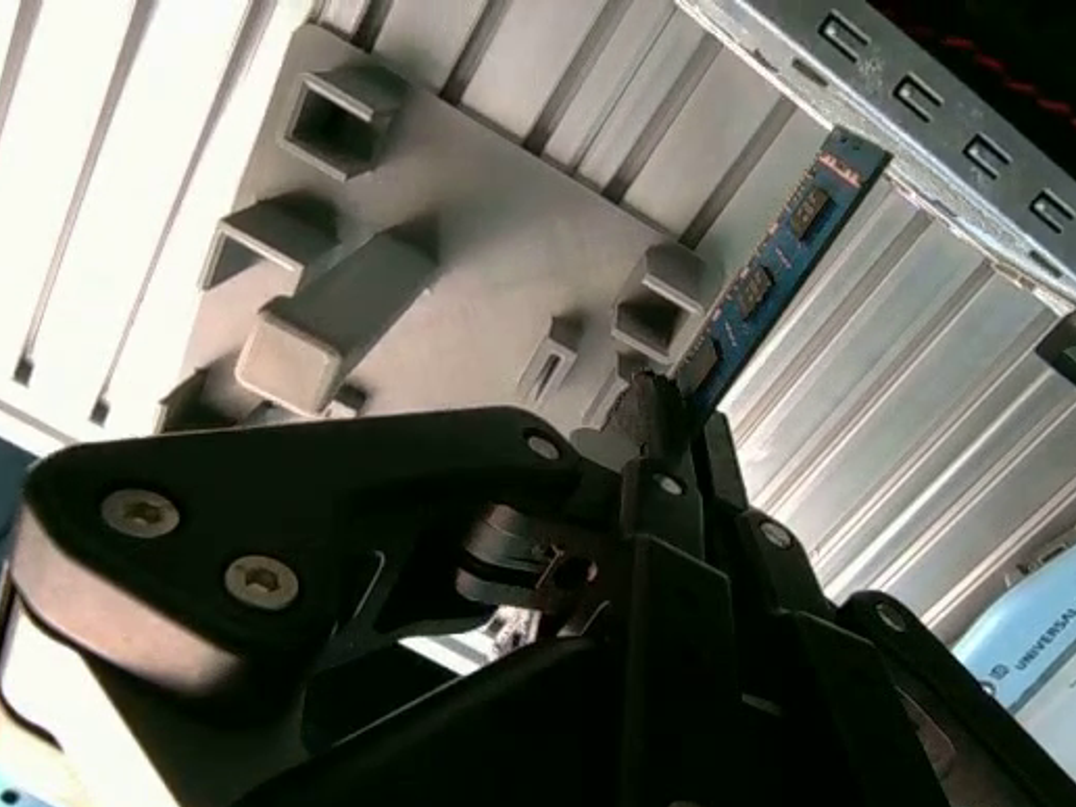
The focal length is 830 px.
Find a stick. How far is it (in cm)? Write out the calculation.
Location: (785, 261)
Endpoints: (697, 398), (862, 141)
Apparent size = sqrt((862 - 697)^2 + (398 - 141)^2) = 305 px
True size ≈ 5.3 cm
Depth = focal length * true size / apparent size = 830 * 5.3 / 305 = 14.4 cm
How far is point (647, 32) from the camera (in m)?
0.33
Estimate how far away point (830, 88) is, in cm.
21.1
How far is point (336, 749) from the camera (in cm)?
6.8
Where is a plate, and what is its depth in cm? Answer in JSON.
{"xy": [470, 230], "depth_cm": 36.7}
